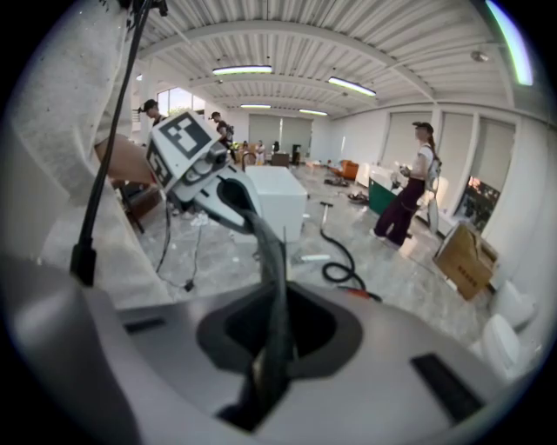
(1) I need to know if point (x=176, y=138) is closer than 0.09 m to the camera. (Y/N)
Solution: N
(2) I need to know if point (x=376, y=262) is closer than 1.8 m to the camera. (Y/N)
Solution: Y
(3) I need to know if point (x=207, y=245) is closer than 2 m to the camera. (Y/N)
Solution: Y
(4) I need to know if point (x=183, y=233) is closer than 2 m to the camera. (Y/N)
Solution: Y
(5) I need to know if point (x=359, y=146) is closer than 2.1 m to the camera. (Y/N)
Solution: N
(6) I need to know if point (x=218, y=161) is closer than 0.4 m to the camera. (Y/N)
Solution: Y
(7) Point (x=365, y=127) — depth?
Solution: 3.75 m
